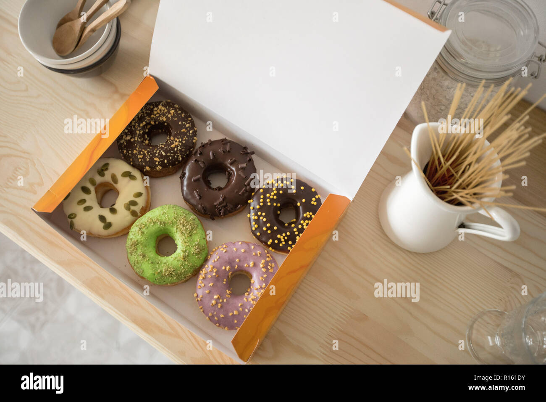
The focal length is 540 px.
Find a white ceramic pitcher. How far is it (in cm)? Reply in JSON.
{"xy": [432, 212], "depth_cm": 47.1}
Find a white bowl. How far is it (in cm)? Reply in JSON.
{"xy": [91, 56], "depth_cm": 57.3}
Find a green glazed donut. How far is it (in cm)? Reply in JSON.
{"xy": [181, 236], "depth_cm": 57.2}
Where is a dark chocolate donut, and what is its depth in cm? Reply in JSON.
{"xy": [164, 150], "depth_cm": 59.3}
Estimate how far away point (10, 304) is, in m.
0.815
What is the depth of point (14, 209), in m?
0.575
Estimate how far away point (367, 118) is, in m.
0.506
